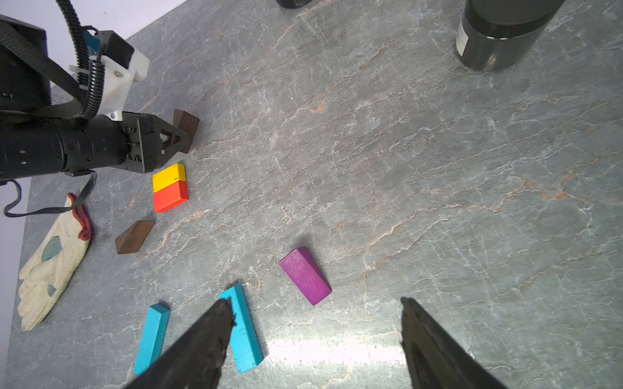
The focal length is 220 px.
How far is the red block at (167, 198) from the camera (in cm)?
37.5
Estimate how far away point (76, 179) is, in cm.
48.2
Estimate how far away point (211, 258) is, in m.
0.323
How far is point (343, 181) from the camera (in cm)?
27.1
